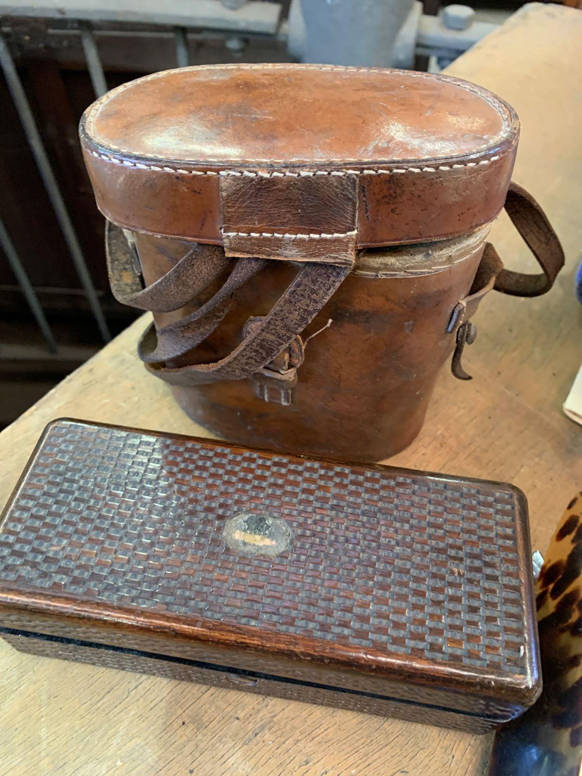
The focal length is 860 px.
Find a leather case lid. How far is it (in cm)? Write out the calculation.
Location: (300, 157)
Edges: (86, 154), (511, 157)
Size in the image = sqrt((511 - 86)^2 + (157 - 154)^2) = 425 px
Actual size: about 17.0 cm
Depth = focal length * actual size / size in the image = 860 * 17.0 / 425 = 34.4 cm
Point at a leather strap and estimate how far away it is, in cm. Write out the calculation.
Location: (266, 331)
Edges: (170, 384), (350, 269)
Size in the image = sqrt((350 - 170)^2 + (384 - 269)^2) = 214 px
Actual size: about 9.0 cm
Depth = focal length * actual size / size in the image = 860 * 9.0 / 214 = 36.2 cm
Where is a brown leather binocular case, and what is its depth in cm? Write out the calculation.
Location: (309, 243)
Edges: (95, 192), (545, 289)
Size in the image = sqrt((545 - 95)^2 + (289 - 192)^2) = 460 px
Actual size: about 19.4 cm
Depth = focal length * actual size / size in the image = 860 * 19.4 / 460 = 36.3 cm
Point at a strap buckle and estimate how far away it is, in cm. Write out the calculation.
Location: (278, 369)
Edges: (262, 316), (283, 406)
Size in the image = sqrt((283 - 262)^2 + (406 - 316)^2) = 92 px
Actual size: about 4.2 cm
Depth = focal length * actual size / size in the image = 860 * 4.2 / 92 = 39.3 cm
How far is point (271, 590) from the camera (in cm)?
34.7
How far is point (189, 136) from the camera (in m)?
0.351
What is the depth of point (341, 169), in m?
0.331
